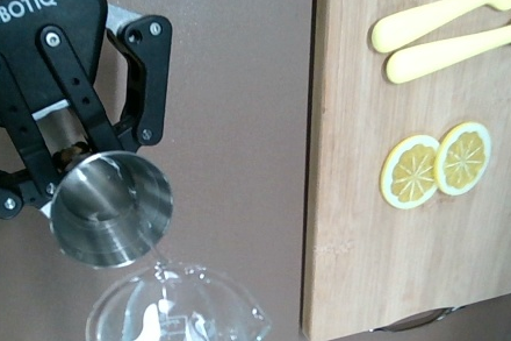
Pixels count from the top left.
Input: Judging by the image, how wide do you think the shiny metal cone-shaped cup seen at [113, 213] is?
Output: 3.8 centimetres
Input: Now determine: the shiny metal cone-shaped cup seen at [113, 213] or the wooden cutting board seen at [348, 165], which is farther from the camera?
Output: the wooden cutting board
